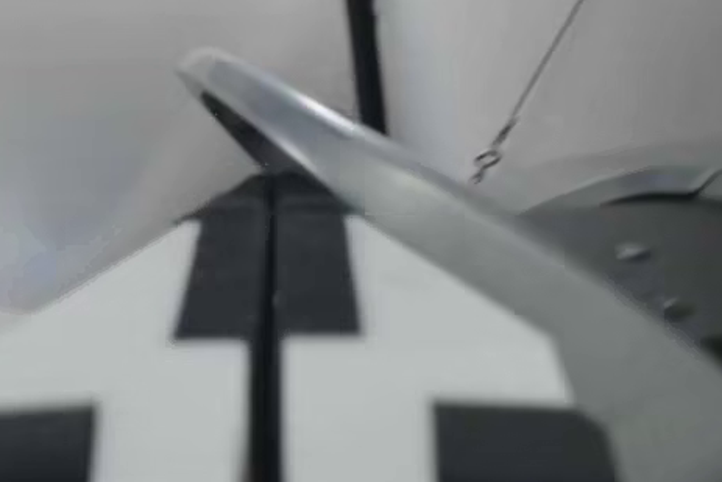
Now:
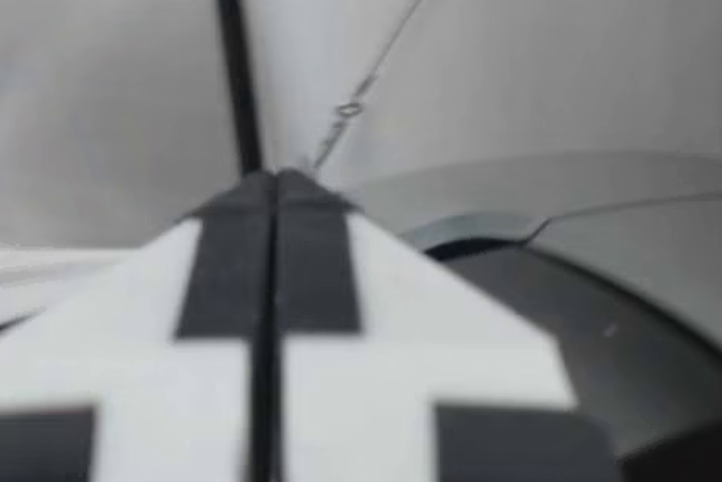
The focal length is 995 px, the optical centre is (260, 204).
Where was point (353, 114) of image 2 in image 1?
[491, 163]
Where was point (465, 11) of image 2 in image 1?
[611, 40]
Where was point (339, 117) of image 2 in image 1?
[477, 168]
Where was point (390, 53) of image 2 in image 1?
[533, 95]
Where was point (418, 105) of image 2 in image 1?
[564, 143]
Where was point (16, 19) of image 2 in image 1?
[162, 94]
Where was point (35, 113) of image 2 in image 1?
[178, 184]
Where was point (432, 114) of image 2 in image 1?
[579, 150]
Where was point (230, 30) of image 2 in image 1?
[368, 95]
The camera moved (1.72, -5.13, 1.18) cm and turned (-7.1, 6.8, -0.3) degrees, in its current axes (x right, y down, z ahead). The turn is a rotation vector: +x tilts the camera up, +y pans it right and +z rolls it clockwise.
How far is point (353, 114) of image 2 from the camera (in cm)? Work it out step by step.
In image 1: (491, 163)
Lens distortion: small
With the camera's turn undone = (491, 163) rotated by (7.1, -6.8, 0.3) degrees = (372, 41)
Disparity in y = 41 - 114 = -73 px
Pixels from centre = 41 - 204 = -163 px
Depth = (focal length * move down - pixels from centre * move ahead) / disparity = (995 * (-5.13) - (-163) * 1.18) / (-73) = (-5104.35 - (-192.34)) / (-73) = -4912.01 / (-73) = 67.3 cm
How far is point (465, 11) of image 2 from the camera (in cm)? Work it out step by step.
In image 1: (611, 40)
Lens distortion: small
With the camera's turn undone = (611, 40) rotated by (7.1, -6.8, 0.3) degrees = (492, -81)
Disparity in y = -81 - 11 = -92 px
Pixels from centre = -81 - 204 = -285 px
Depth = (focal length * move down - pixels from centre * move ahead) / disparity = (995 * (-5.13) - (-285) * 1.18) / (-92) = (-5104.35 - (-336.3)) / (-92) = -4768.05 / (-92) = 51.8 cm
